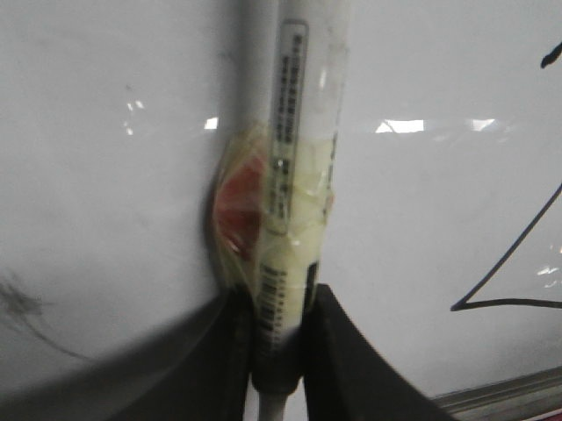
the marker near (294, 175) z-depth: 0.08 m
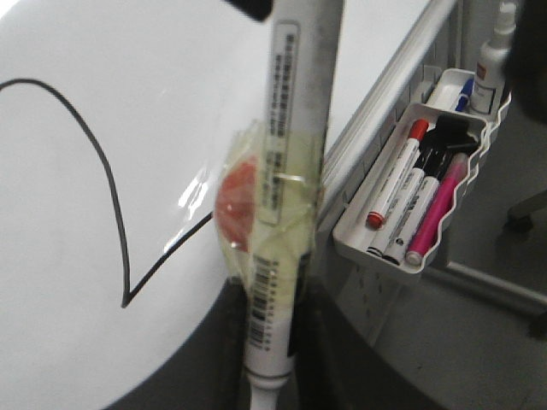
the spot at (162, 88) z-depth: 0.22 m
